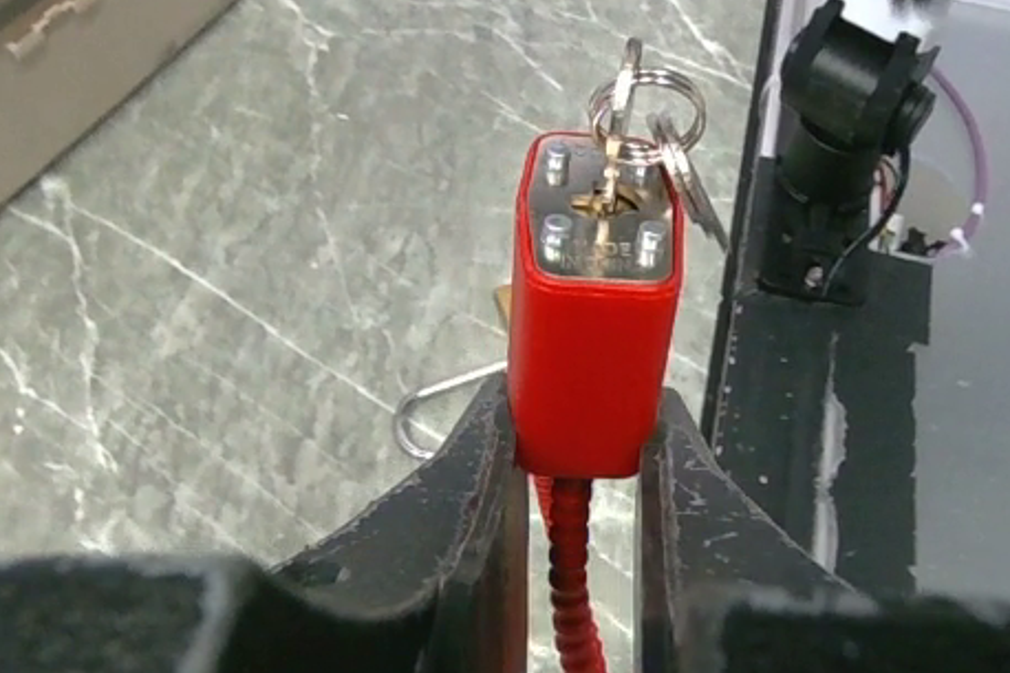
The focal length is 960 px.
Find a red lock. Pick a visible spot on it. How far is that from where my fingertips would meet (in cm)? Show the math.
Where the fingertips would meet: at (597, 403), depth: about 14.9 cm
Red lock: at (596, 279), depth: about 10.0 cm
Ahead = object depth - fingertip depth = 10.0 - 14.9 = -4.9 cm
Right of the fingertips: about 0.2 cm
Down from the fingertips: about -1.9 cm
Straight-line distance = sqrt(ahead^2 + right^2 + down^2) = sqrt((-4.9)^2 + 0.2^2 + (-1.9)^2) = 5.3 cm
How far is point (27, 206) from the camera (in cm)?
59.1
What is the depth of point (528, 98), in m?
0.69
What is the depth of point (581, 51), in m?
0.73
